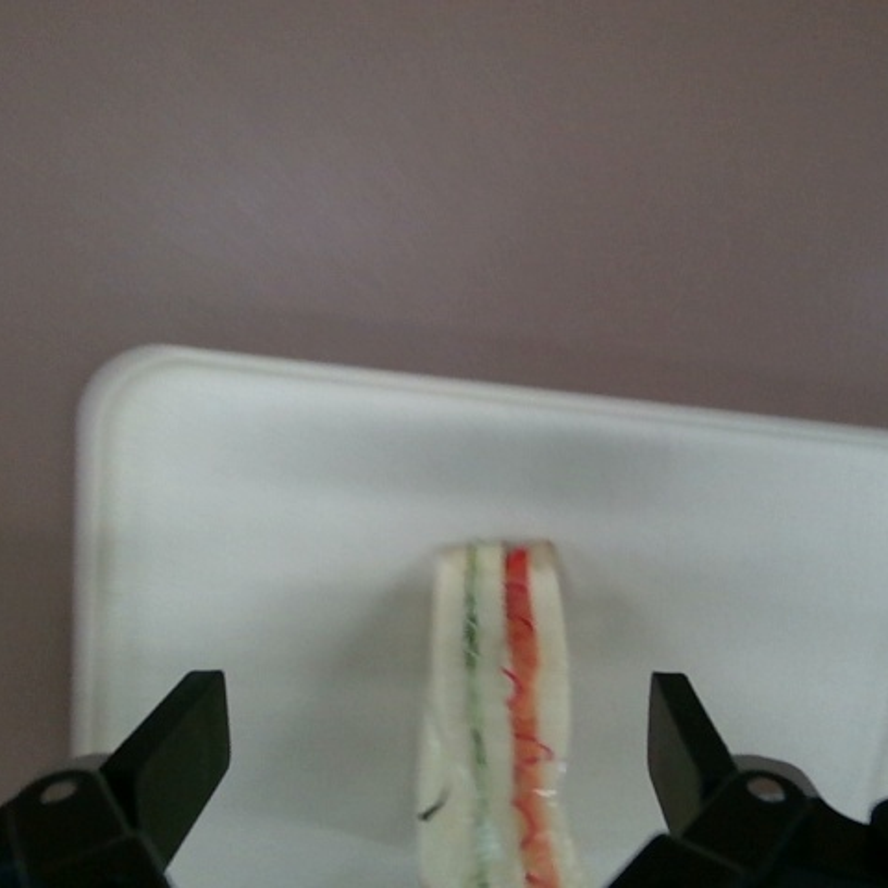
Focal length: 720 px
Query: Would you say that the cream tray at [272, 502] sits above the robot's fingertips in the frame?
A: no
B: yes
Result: B
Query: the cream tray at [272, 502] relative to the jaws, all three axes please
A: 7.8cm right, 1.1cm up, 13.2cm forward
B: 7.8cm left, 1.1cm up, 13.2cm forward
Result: B
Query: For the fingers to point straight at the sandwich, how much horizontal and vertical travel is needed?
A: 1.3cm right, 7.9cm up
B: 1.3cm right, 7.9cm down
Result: B
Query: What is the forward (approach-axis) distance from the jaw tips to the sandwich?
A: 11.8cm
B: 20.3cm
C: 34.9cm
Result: A
